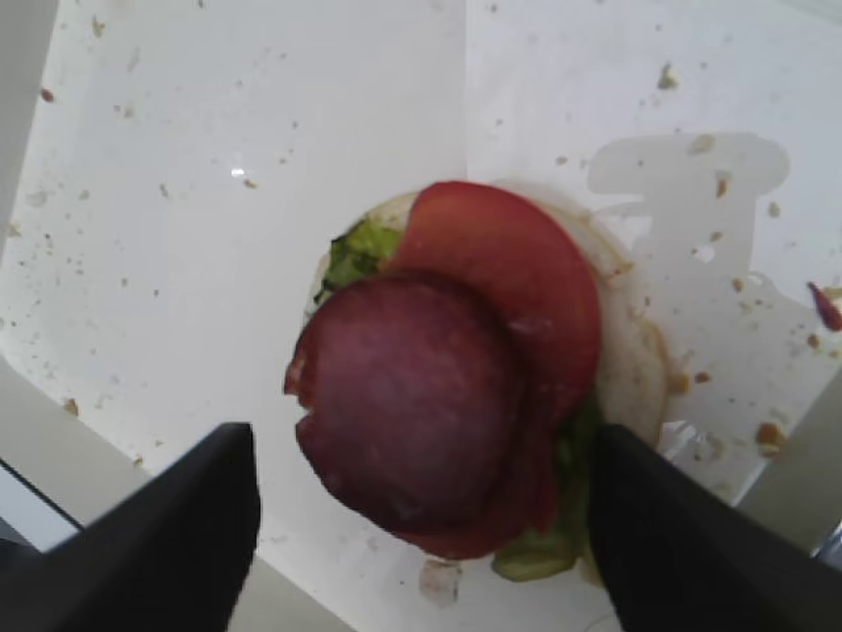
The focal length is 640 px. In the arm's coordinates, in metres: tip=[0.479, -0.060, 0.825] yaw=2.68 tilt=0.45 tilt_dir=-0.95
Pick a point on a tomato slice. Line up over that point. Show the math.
Tomato slice: at (526, 263)
Spot straight below the gripper: (444, 451)
Gap right in the image ≈ 0.012 m
Gap up in the image ≈ 0.037 m
Image right, in the arm's axes = (cos(yaw), sin(yaw)) = (cos(2.68), sin(2.68)) = (-0.895, 0.445)
Image up, in the arm's axes = (-sin(yaw), cos(yaw)) = (-0.445, -0.895)
Move = gap right × image right + gap up × image up = 0.012 × (-0.895, 0.445) + 0.037 × (-0.445, -0.895) = (-0.027, -0.028) m
New position = tip + move = (0.479, -0.060) + (-0.027, -0.028) = (0.452, -0.088) m
Distance to move = √((-0.027)² + (-0.028)²) = 0.039 m
Lined up before moving (within 0.02 m)? 0.039 ≥ 0.02, so no
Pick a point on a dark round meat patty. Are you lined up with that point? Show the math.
Dark round meat patty: at (409, 402)
Spot straight below the gripper: (444, 451)
Gap right in the image ≈ -0.008 m
Gap up in the image ≈ 0.009 m
Image right, in the arm's axes = (cos(yaw), sin(yaw)) = (cos(2.68), sin(2.68)) = (-0.895, 0.445)
Image up, in the arm's axes = (-sin(yaw), cos(yaw)) = (-0.445, -0.895)
Move = gap right × image right + gap up × image up = -0.008 × (-0.895, 0.445) + 0.009 × (-0.445, -0.895) = (0.003, -0.012) m
New position = tip + move = (0.479, -0.060) + (0.003, -0.012) = (0.482, -0.072) m
Distance to move = √(0.003² + (-0.012)²) = 0.012 m
Lined up (within 0.02 m)? 0.012 < 0.02, so yes
